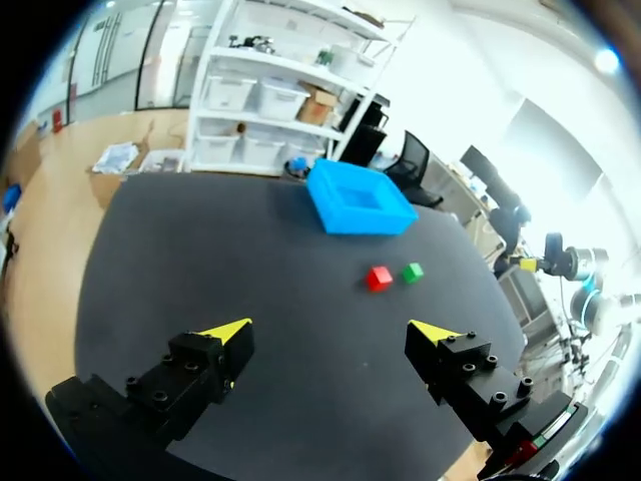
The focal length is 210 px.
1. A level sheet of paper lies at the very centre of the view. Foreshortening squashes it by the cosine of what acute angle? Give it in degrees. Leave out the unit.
48
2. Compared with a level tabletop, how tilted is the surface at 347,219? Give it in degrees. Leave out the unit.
88
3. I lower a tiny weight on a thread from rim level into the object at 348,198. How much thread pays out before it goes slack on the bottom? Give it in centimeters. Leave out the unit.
6.4
